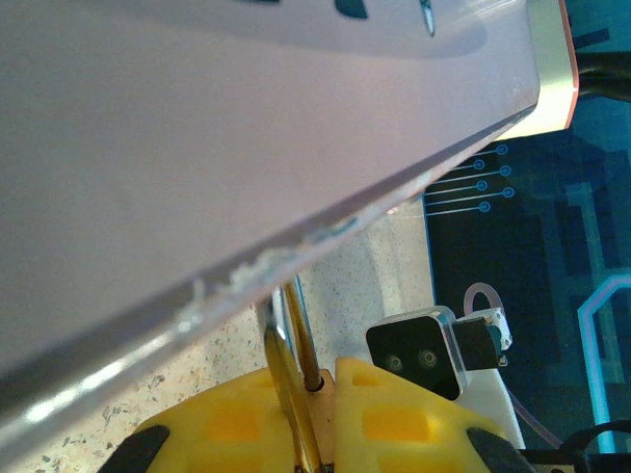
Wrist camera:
**Question:** From the camera's point of view, which is nearer: the point at [520, 442] or the point at [613, 119]?
**Answer:** point at [520, 442]

**Question:** Can you tell if the point at [402, 273] is closer to the camera than the point at [576, 257]? Write 1 for yes and 0 for no.
**Answer:** 1

**Question:** Distance from camera to the point at [523, 217] minus distance to the point at [198, 352]: what is it? (in inches) Leave out the unit.
**Answer:** 19.5

**Question:** How far is it from the point at [402, 273] over to the point at [523, 217]? (in inches) Leave out the unit.
**Answer:** 11.9

**Question:** From where this photo was taken, how far away is the point at [510, 185]? (in inches) Leave out the unit.
**Answer:** 26.2

**Question:** Please give distance of the point at [613, 119] from the point at [198, 352]. (in inches) Leave out the unit.
**Answer:** 27.9

